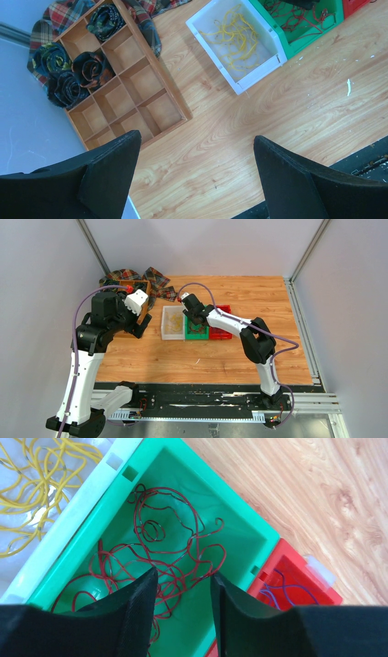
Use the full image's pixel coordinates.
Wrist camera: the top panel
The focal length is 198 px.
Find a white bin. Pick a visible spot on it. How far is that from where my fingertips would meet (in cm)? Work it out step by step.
Where the fingertips would meet: at (196, 136), depth ≈ 14.9 cm
White bin: at (256, 77), depth ≈ 40.1 cm
Ahead = object depth − fingertip depth = 40.1 − 14.9 = 25.2 cm
Right of the fingertips ≈ 12.0 cm
Down from the fingertips ≈ -8.7 cm
Total distance = √(ahead² + right² + down²) = √(25.2² + 12.0² + (-8.7)²) = 29.2 cm
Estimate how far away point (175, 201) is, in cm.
47.0
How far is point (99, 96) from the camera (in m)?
0.488
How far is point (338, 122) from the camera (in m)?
0.387
